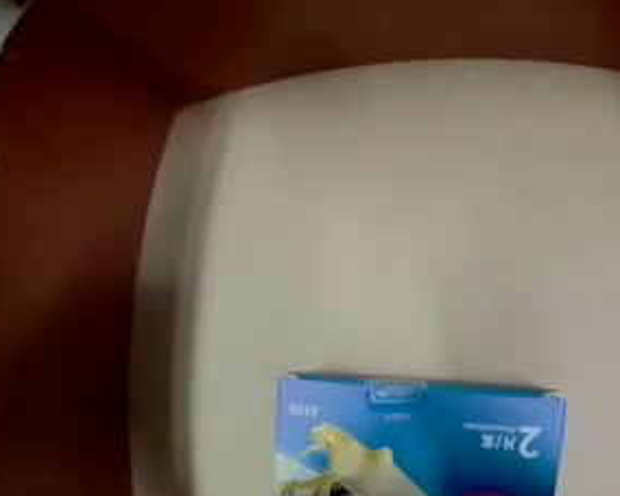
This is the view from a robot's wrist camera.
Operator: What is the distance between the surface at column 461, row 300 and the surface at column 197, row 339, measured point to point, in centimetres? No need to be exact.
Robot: ~12 cm
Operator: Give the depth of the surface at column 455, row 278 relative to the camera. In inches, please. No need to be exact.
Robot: ~5 in
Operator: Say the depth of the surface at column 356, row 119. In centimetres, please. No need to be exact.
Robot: ~16 cm
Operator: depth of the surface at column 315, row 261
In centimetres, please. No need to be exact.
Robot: ~14 cm
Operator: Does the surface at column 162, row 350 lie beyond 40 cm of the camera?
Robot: no
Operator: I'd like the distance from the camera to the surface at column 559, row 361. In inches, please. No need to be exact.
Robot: ~4 in
